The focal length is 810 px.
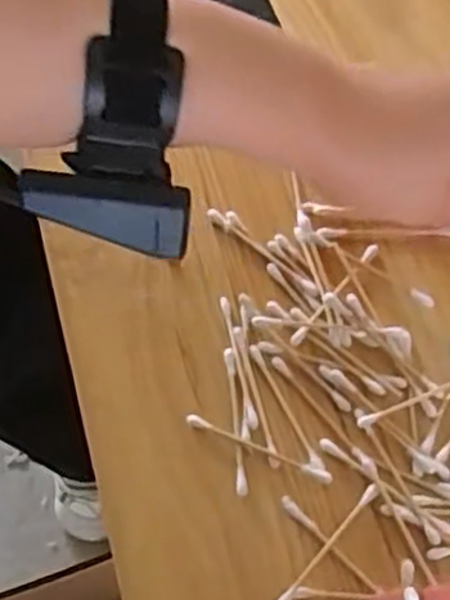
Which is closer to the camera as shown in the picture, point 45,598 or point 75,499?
point 45,598

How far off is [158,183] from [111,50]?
0.05 meters

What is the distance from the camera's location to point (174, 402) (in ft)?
1.25

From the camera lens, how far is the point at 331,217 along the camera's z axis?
1.386 ft

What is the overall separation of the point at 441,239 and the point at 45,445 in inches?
14.61

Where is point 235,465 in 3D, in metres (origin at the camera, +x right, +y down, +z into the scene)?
(0.005, 0.076, 0.364)

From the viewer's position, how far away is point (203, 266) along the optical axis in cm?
41.7

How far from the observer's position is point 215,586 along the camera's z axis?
1.108 ft

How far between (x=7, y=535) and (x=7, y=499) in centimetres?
3.9

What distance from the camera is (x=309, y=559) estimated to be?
340 millimetres

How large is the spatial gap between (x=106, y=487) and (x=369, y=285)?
161 mm

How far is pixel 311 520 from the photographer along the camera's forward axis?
349 millimetres

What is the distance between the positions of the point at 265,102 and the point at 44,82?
0.275 feet

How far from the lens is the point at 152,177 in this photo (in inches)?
13.55

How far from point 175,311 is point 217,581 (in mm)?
134

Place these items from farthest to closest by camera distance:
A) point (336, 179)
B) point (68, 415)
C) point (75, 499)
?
point (75, 499)
point (68, 415)
point (336, 179)

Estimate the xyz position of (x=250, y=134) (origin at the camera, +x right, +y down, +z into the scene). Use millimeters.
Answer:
(10, -65, 341)

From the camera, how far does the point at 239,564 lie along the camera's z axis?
0.34 m

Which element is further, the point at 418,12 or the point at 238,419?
the point at 418,12

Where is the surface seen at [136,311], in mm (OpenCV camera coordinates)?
(-43, 7, 406)

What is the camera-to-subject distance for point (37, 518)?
849 mm

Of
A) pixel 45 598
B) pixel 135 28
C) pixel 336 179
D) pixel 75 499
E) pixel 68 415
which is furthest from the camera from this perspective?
pixel 75 499
